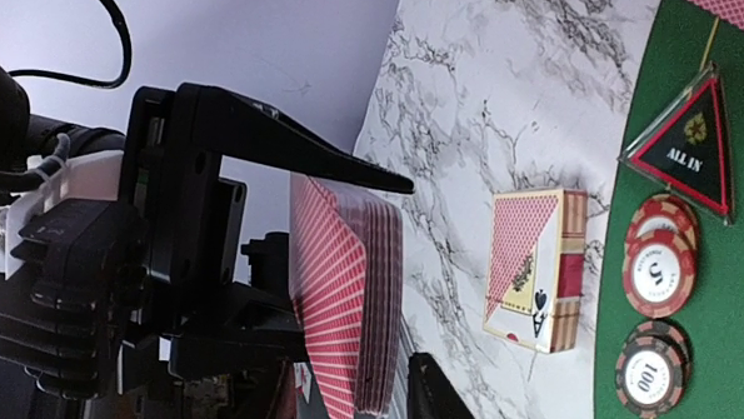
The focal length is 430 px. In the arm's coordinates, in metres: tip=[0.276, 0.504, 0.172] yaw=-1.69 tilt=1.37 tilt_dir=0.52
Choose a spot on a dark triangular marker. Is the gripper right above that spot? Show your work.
Dark triangular marker: at (682, 151)
Spot straight below the gripper: (686, 320)
Offset right in the picture ≈ 0.021 m
Offset up in the picture ≈ 0.072 m
Picture right, in the arm's axes = (cos(yaw), sin(yaw)) = (cos(-1.69), sin(-1.69)) = (-0.119, -0.993)
Picture up, in the arm's axes = (-sin(yaw), cos(yaw)) = (0.993, -0.119)
Move = offset right * picture right + offset up * picture up = 0.021 * (-0.119, -0.993) + 0.072 * (0.993, -0.119) = (0.069, -0.029) m
New position = tip + move = (0.276, 0.504) + (0.069, -0.029) = (0.345, 0.475) m
Distance to move = sqrt(0.069^2 + (-0.029)^2) = 0.075 m
Lined up (within 0.02 m)? 0.075 >= 0.02, so no
